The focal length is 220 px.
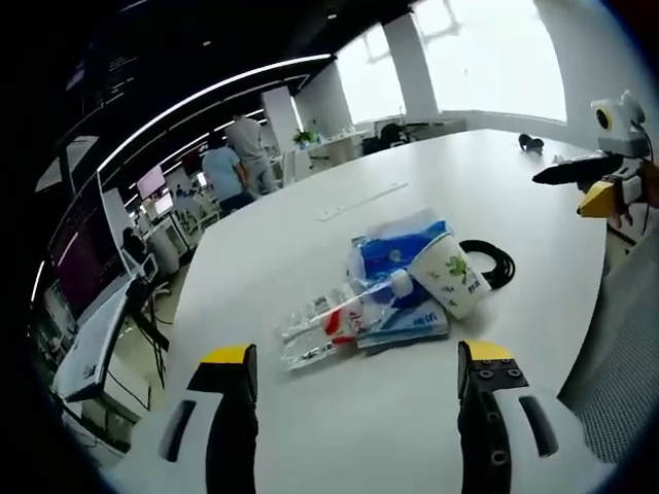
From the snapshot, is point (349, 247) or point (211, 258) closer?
point (349, 247)

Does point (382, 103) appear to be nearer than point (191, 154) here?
No

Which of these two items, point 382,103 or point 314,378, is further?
point 382,103

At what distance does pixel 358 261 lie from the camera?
0.308 m

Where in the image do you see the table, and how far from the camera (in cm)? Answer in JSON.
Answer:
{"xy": [308, 248], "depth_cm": 45.7}

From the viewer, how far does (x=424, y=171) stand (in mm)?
689

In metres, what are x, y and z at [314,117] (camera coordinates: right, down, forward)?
(-1.042, -3.841, 5.261)

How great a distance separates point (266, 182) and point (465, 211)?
2.523 metres

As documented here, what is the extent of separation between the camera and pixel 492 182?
0.505 metres

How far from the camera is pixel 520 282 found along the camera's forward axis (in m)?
0.233

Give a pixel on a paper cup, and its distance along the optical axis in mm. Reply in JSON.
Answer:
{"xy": [452, 273], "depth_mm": 203}

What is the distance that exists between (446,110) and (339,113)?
2.952 m

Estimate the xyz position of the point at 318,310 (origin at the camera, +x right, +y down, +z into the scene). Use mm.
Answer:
(-35, 61, 225)

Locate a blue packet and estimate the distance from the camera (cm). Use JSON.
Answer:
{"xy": [397, 252], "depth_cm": 30.3}

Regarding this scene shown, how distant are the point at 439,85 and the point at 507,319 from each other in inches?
119.41

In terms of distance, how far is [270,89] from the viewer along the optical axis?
4197 mm

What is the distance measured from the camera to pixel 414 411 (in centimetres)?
15.9

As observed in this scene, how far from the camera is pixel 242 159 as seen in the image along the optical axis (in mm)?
2165

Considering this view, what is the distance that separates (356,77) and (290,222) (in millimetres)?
4170

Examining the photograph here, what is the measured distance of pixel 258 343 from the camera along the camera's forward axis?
275 millimetres

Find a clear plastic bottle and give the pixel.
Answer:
(330, 321)
